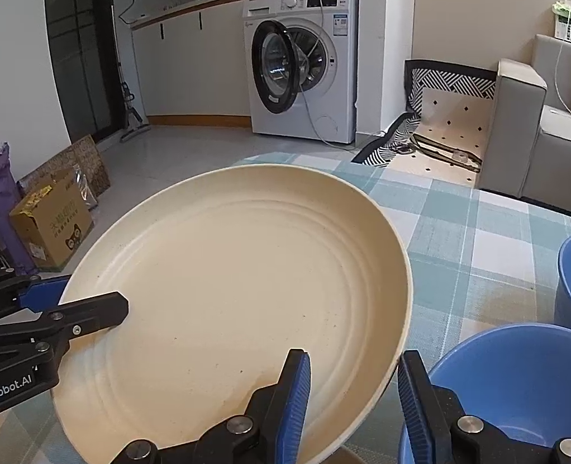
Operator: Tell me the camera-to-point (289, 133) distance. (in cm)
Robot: 184 cm
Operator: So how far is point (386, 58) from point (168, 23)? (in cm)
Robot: 152 cm
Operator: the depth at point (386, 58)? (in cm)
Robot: 142 cm
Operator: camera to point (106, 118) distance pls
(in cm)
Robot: 227 cm
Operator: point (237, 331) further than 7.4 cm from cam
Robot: yes
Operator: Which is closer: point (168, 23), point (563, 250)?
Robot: point (563, 250)
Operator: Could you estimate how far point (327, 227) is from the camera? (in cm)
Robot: 19 cm
